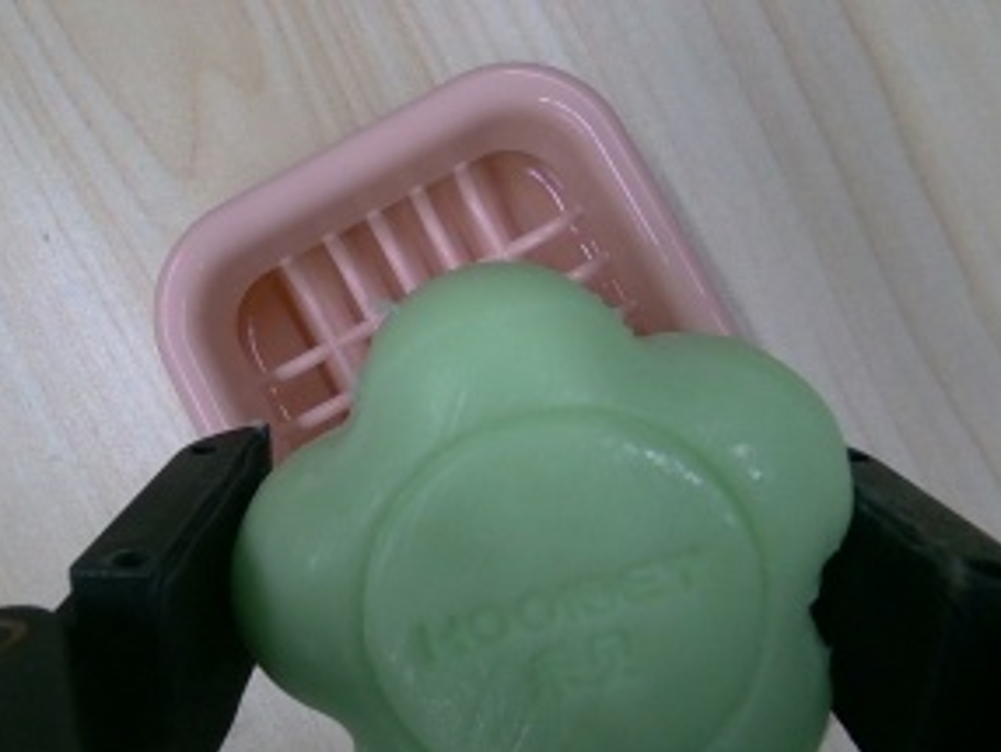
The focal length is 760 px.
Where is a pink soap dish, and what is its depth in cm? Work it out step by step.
Location: (495, 173)
Edges: (157, 325), (652, 186)
Apparent size = sqrt((652 - 157)^2 + (325 - 186)^2) = 514 px
True size: about 8.3 cm
Distance from the camera = focal length * true size / apparent size = 760 * 8.3 / 514 = 12.3 cm
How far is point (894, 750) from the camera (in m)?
0.07
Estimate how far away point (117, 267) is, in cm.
15.8
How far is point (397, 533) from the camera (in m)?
0.07
